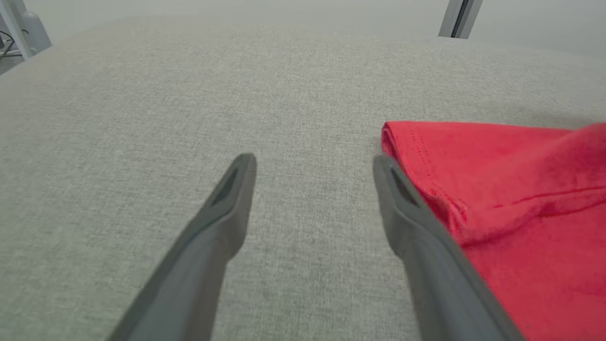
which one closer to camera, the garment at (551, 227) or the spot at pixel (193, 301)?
the spot at pixel (193, 301)

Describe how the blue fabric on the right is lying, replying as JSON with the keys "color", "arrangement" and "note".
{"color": "red", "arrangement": "loosely laid out with some folds", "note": "The fabric on the right is red, not blue."}

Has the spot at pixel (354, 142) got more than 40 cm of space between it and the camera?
no

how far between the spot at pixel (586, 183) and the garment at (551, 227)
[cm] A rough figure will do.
4 cm

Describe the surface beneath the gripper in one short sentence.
It is a broad, flat surface with a grey, finely textured, fabric-like covering.

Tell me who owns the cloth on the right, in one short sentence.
The photo doesn't show who owns the cloth.

